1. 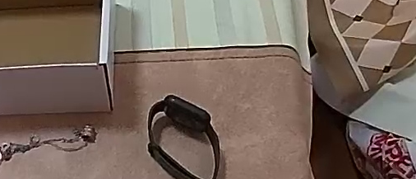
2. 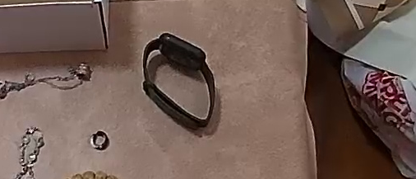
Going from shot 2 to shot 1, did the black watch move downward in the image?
Yes.
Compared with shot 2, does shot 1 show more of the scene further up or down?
Up.
